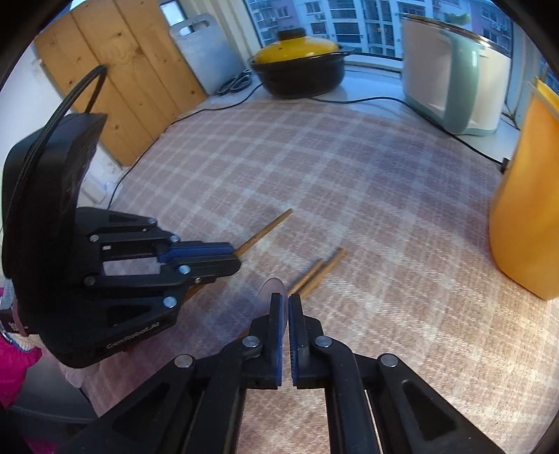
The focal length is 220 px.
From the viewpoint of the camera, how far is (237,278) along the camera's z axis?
0.554 feet

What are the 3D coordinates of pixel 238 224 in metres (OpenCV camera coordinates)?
(-0.039, -0.017, 0.194)

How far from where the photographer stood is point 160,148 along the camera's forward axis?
1.114ft

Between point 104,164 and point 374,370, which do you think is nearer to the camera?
point 374,370

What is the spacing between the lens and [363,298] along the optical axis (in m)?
0.137

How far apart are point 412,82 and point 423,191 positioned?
181mm

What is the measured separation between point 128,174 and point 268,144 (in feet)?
1.003

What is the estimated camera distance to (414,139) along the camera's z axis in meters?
0.192

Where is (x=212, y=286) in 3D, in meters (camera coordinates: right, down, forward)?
(-0.056, 0.036, 0.171)

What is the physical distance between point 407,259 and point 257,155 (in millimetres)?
192

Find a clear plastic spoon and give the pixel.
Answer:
[270, 290]

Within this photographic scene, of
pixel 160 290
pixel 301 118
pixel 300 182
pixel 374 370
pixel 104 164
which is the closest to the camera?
pixel 374 370

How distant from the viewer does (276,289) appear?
0.496ft

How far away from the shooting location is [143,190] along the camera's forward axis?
282mm

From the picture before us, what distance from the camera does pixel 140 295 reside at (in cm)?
10.0

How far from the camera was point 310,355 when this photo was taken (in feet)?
0.243

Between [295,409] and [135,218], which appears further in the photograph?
[135,218]

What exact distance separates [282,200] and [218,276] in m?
0.091
